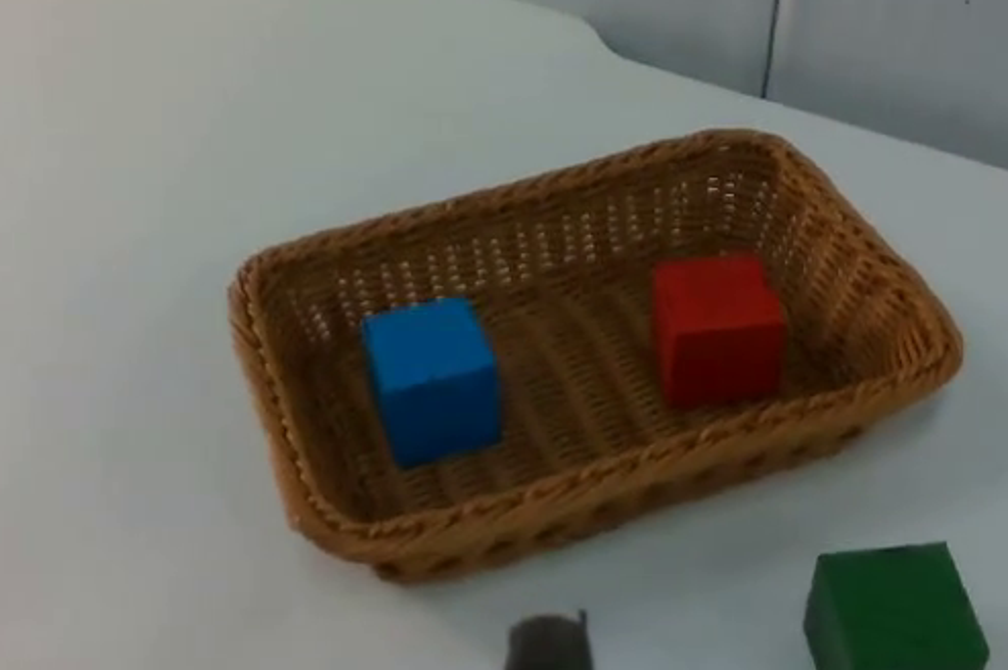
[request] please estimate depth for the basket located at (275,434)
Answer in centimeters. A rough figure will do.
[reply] 50 centimeters
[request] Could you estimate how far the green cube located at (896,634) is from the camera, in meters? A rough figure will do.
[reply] 0.44 meters
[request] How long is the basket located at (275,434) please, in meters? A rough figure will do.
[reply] 0.29 meters
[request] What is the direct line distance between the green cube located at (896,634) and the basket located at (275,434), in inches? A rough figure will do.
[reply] 10 inches
